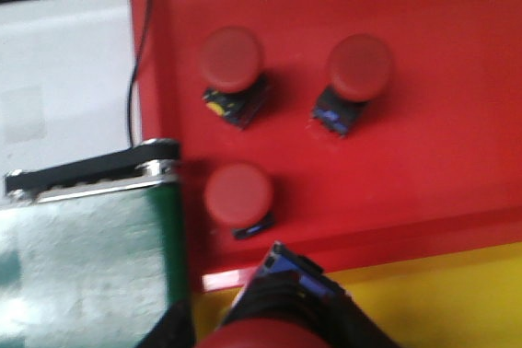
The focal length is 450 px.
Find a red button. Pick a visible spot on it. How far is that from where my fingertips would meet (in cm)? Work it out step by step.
Where the fingertips would meet: at (268, 334), depth ≈ 11.7 cm
Red button: at (232, 54), depth ≈ 26.4 cm
Forward = object depth − fingertip depth = 26.4 − 11.7 = 14.7 cm
Right of the fingertips ≈ -1.7 cm
Down from the fingertips ≈ -12.2 cm
Distance = √(forward² + right² + down²) = √(14.7² + (-1.7)² + (-12.2)²) = 19.2 cm
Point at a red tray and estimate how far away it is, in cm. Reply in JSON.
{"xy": [442, 169], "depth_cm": 32.7}
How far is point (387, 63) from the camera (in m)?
0.260
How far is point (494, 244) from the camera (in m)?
0.294
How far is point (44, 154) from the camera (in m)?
0.342
